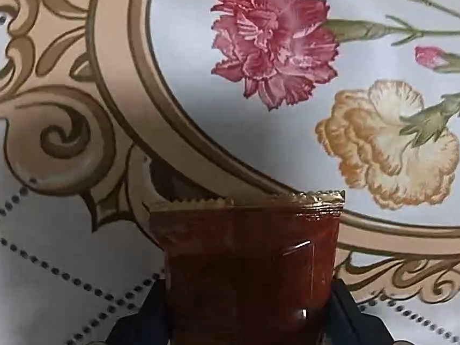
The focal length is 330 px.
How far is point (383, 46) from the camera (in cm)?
10.6
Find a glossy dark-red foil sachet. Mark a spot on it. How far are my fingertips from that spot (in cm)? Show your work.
Where the fingertips would meet: at (242, 284), depth: about 13.1 cm
Glossy dark-red foil sachet: at (248, 302), depth: about 10.3 cm
Forward = object depth - fingertip depth = 10.3 - 13.1 = -2.8 cm
Right of the fingertips: about 0.2 cm
Down from the fingertips: about -0.1 cm
Distance = sqrt(forward^2 + right^2 + down^2) = sqrt((-2.8)^2 + 0.2^2 + (-0.1)^2) = 2.8 cm
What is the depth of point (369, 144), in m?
0.110
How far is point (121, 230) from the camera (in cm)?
11.1
